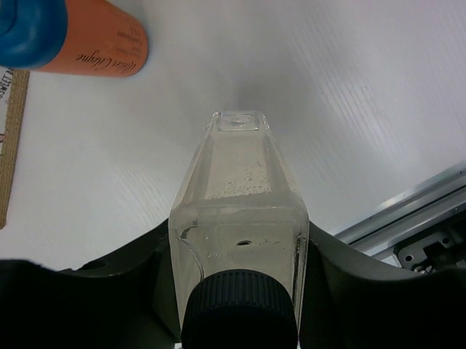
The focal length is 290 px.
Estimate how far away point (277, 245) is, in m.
0.092
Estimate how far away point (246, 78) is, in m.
0.265
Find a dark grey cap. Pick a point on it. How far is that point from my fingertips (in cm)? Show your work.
Where the fingertips would meet: pixel (238, 211), depth ≈ 14.9 cm
Dark grey cap: pixel (240, 309), depth ≈ 7.6 cm
Ahead = object depth − fingertip depth = 7.6 − 14.9 = -7.3 cm
Right of the fingertips ≈ 0.0 cm
Down from the fingertips ≈ 1.7 cm
Straight-line distance = √(ahead² + right² + down²) = √((-7.3)² + 0.0² + 1.7²) = 7.5 cm
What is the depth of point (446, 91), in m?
0.258
